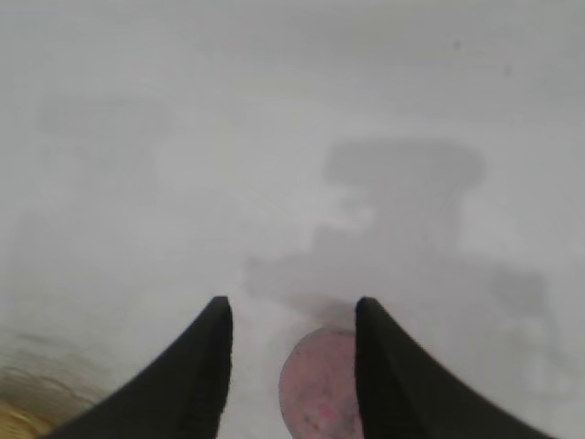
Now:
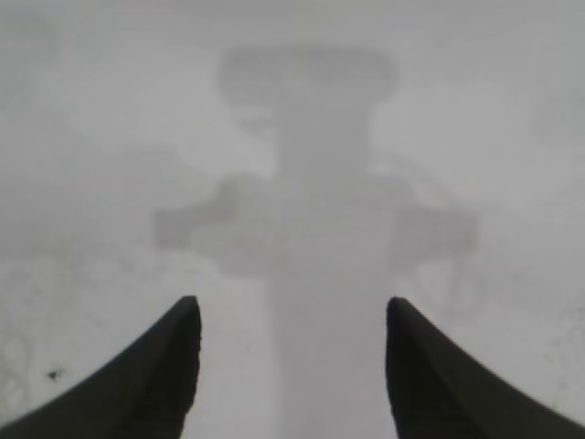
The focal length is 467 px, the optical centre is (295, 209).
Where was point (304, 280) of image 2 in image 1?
hidden
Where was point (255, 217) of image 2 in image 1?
hidden
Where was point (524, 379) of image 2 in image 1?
out of view
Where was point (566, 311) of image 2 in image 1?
out of view
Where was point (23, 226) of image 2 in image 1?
hidden
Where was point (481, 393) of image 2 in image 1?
on the gripper
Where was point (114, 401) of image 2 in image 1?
on the gripper
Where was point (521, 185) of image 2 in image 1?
out of view
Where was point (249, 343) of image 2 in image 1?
out of view
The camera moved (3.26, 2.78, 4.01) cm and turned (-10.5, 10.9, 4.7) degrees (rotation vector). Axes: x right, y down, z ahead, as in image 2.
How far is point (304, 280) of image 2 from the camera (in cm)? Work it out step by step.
Same point in image 1: hidden, so can't triangulate
Depth ≈ 26.0 cm
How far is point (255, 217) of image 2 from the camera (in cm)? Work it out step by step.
Same point in image 1: hidden, so can't triangulate
Depth ≈ 25.3 cm
